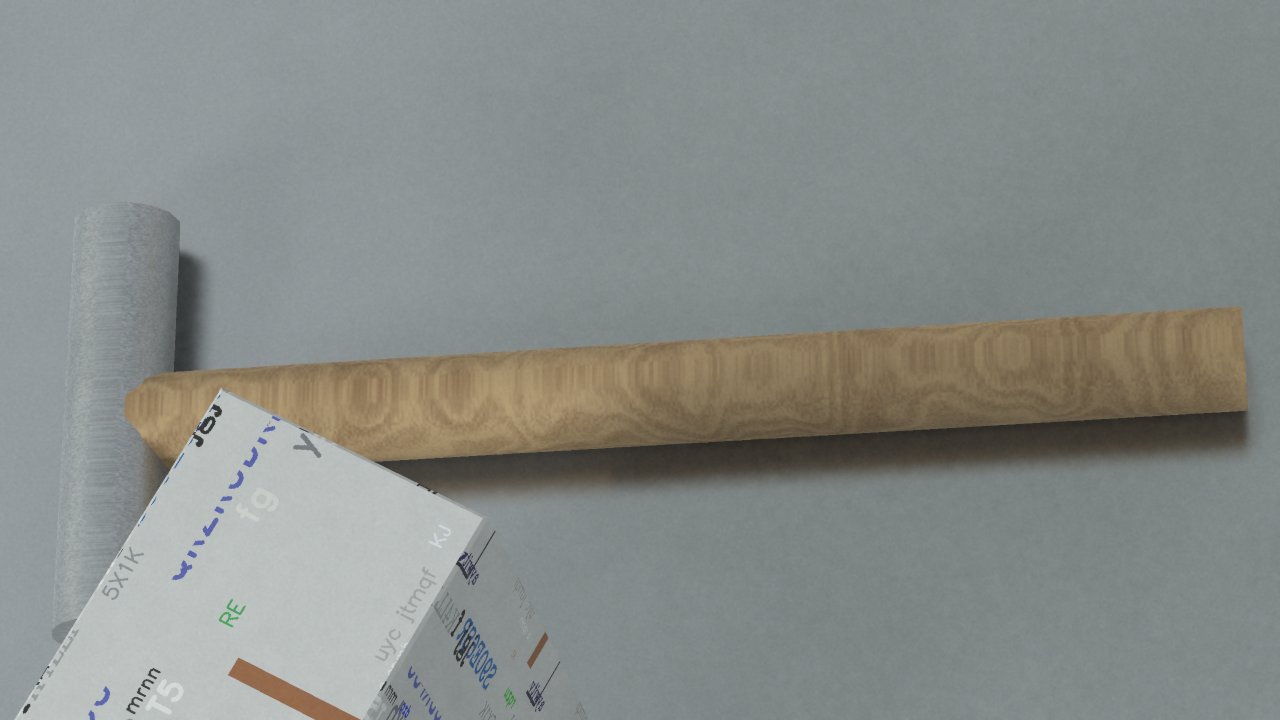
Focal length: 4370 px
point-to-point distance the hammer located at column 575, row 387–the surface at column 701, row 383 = 3.1 centimeters
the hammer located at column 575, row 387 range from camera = 105.2 centimeters
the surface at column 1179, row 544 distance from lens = 104.0 centimeters
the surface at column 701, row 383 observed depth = 104.8 centimeters
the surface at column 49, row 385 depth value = 110.2 centimeters
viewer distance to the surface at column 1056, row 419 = 104.6 centimeters
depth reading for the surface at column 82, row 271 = 108.6 centimeters
